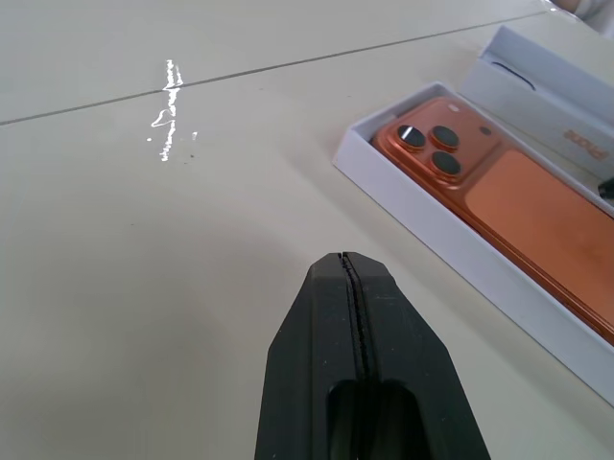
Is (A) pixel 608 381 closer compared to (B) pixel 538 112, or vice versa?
(A) pixel 608 381

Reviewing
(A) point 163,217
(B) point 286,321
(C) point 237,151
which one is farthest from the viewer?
(C) point 237,151

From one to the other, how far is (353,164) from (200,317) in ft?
0.307

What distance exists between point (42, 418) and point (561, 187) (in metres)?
0.226

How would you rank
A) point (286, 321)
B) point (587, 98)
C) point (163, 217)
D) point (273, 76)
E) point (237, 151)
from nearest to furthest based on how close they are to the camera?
point (286, 321) < point (163, 217) < point (237, 151) < point (273, 76) < point (587, 98)

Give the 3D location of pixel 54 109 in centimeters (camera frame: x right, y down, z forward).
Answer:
(-9.9, -4.9, 14.8)

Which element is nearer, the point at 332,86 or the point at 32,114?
the point at 32,114

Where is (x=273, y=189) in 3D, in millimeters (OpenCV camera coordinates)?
(-13, -18, 156)

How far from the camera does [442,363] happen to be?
2.45 inches

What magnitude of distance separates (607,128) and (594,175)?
66 millimetres

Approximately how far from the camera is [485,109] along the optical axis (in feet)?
0.852

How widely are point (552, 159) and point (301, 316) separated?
249 millimetres

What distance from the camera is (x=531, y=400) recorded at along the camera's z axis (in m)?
0.132

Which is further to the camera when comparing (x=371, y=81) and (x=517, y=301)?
(x=371, y=81)

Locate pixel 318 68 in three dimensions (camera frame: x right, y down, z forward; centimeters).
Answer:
(0.8, -9.9, 22.7)

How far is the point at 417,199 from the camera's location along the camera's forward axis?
0.510 feet

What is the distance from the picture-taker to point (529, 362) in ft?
0.465

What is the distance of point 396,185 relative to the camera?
159 millimetres

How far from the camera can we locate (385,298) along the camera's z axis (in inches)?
2.83

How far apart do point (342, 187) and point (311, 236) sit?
34 millimetres

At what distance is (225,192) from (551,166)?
170 millimetres

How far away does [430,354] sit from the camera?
0.063 m

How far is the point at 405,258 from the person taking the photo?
0.155 m
